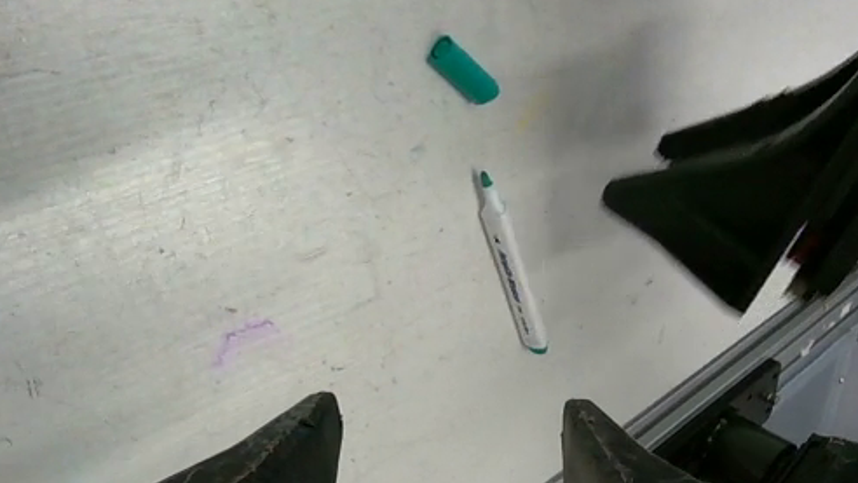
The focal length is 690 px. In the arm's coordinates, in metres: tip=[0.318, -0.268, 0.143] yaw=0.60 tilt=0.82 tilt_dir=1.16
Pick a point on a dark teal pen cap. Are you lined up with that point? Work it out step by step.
Dark teal pen cap: at (449, 60)
Spot straight below the gripper: (206, 255)
Offset right in the image: about 0.100 m
Offset up in the image: about 0.056 m
Image right, in the arm's axes = (cos(yaw), sin(yaw)) = (cos(0.60), sin(0.60)) = (0.825, 0.565)
Image up, in the arm's axes = (-sin(yaw), cos(yaw)) = (-0.565, 0.825)
Move = offset right * image right + offset up * image up = 0.100 * (0.825, 0.565) + 0.056 * (-0.565, 0.825) = (0.051, 0.103) m
Goal = tip + move = (0.318, -0.268) + (0.051, 0.103) = (0.369, -0.165) m
Distance to move = sqrt(0.051^2 + 0.103^2) = 0.115 m
Lined up (within 0.02 m)? 0.115 >= 0.02, so no
